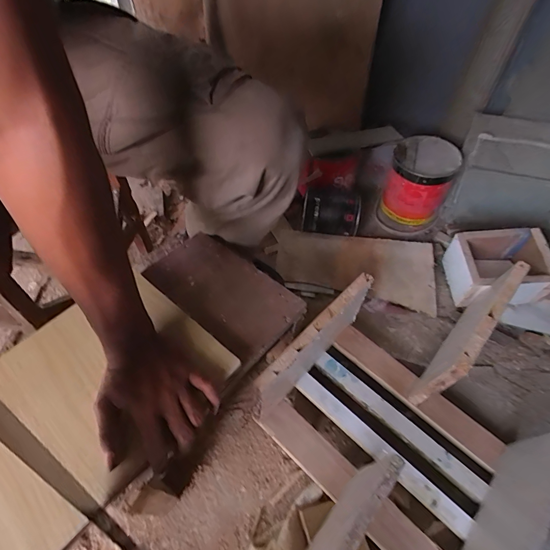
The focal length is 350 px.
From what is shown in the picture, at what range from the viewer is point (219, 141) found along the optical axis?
32.3cm

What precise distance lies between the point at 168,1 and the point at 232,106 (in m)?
0.658

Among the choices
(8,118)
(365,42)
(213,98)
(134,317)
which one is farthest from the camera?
(365,42)

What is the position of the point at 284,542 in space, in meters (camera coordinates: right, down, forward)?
(0.013, 0.358, 0.468)

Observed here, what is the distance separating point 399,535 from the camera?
47.5 centimetres

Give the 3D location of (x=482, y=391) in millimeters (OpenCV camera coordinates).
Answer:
(379, 213, 637)

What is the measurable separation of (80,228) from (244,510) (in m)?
0.474

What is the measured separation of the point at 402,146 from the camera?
32.86 inches

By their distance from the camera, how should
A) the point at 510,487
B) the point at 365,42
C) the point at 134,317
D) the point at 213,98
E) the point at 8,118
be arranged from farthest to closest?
1. the point at 365,42
2. the point at 510,487
3. the point at 134,317
4. the point at 213,98
5. the point at 8,118

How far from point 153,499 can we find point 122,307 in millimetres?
258

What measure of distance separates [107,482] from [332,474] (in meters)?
0.317

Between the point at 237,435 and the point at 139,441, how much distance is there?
10.55 inches

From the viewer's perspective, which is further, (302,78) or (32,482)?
(302,78)

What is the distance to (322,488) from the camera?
1.676ft

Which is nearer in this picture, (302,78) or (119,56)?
(119,56)

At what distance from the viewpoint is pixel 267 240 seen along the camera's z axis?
33.76 inches

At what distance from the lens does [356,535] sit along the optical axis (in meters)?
0.350

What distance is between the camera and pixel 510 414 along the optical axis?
61.1 centimetres

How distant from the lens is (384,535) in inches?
18.69

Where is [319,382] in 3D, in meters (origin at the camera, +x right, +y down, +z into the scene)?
(0.075, 0.183, 0.591)

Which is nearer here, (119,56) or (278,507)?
(119,56)

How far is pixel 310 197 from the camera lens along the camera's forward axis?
78.9 cm

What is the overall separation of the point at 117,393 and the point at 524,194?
3.302ft
